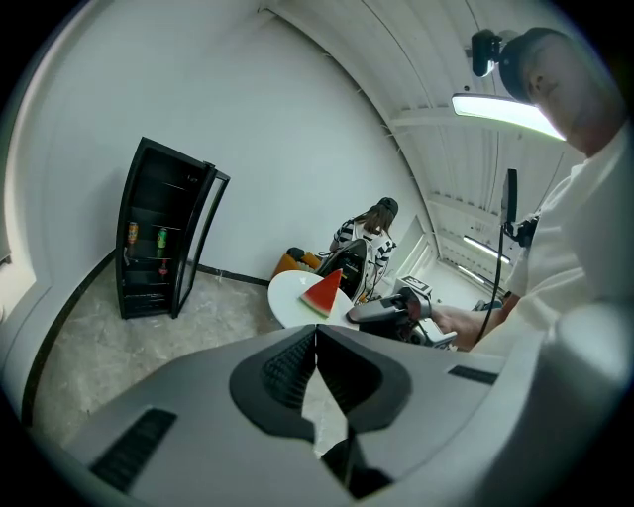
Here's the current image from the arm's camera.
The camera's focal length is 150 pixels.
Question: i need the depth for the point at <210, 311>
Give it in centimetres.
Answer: ~105 cm

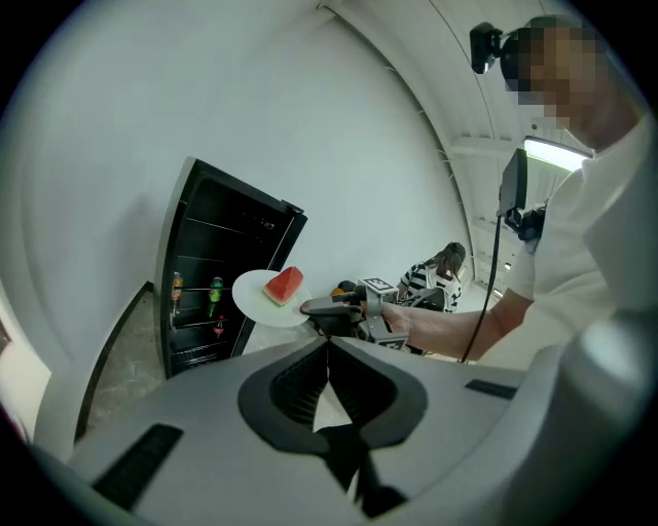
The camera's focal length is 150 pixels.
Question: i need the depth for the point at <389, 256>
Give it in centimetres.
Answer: ~187 cm

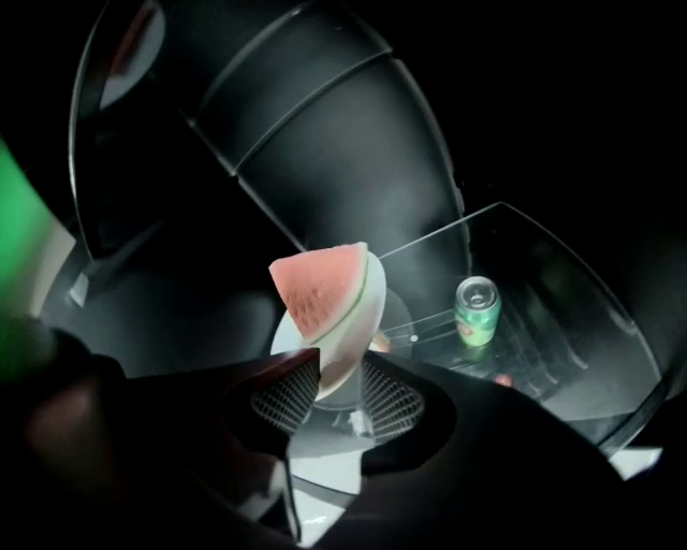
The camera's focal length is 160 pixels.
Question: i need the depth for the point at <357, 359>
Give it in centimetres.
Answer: ~10 cm

